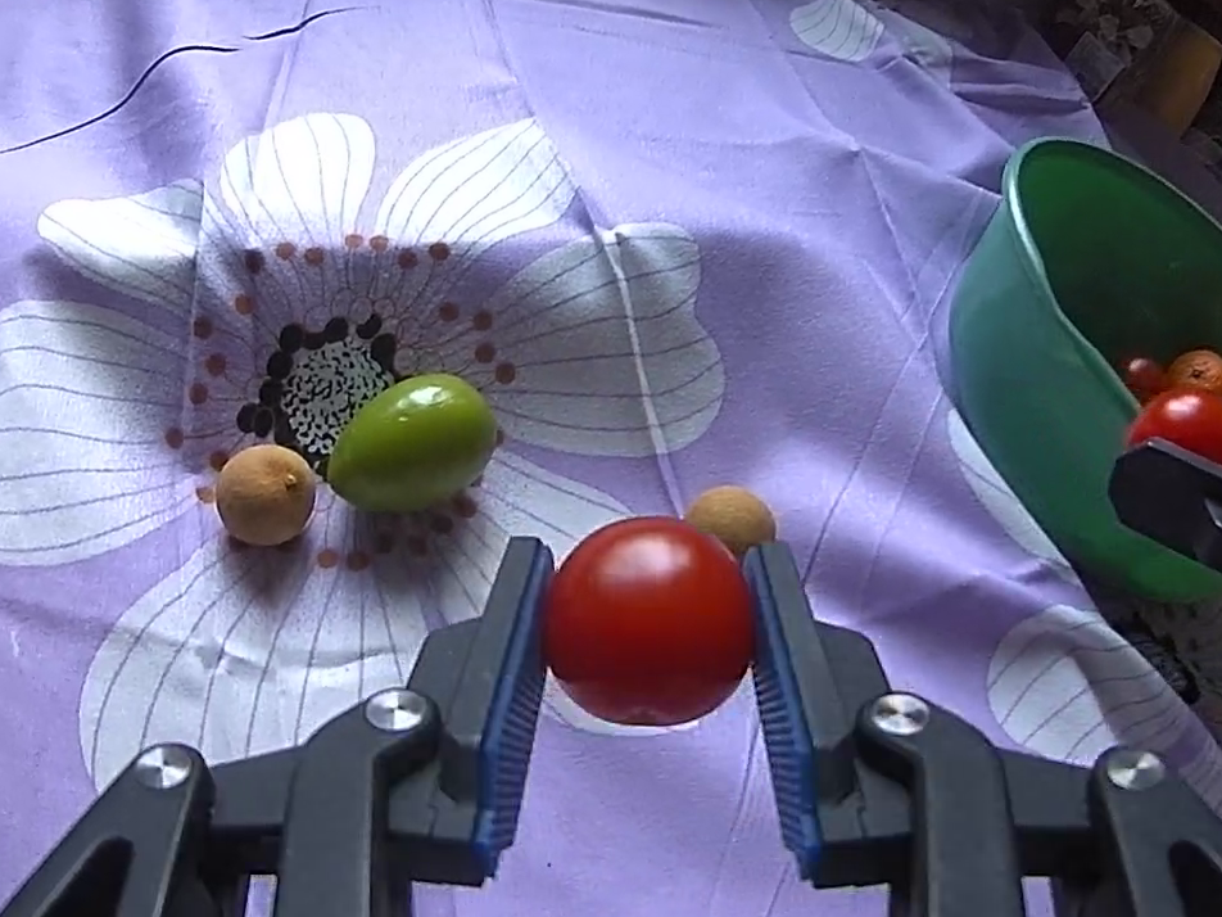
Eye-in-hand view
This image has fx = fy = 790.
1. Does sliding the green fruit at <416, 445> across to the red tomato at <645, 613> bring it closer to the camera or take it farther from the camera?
closer
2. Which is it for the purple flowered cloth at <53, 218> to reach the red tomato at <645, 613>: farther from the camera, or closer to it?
closer
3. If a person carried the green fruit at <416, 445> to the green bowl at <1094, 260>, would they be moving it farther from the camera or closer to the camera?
farther
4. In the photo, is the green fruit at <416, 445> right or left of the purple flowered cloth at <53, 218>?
right
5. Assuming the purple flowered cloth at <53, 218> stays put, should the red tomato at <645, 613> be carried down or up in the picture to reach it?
up
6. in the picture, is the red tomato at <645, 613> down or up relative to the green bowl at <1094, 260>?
down
